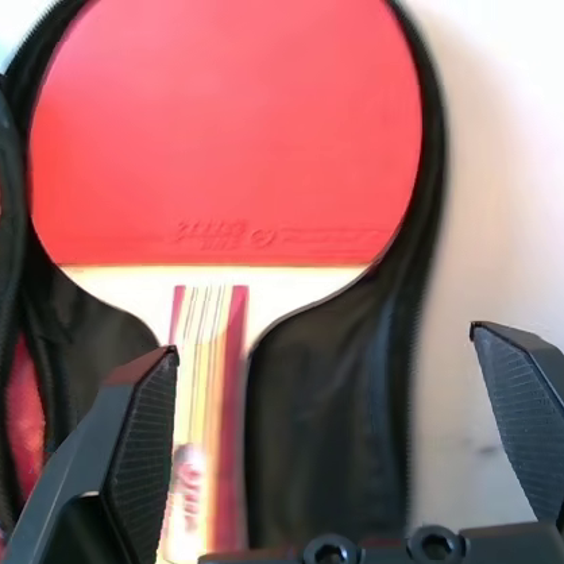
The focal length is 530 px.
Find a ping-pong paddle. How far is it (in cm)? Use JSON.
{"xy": [220, 141], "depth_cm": 19.3}
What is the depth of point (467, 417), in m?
0.188
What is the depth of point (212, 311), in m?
0.179
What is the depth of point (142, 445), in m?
0.094
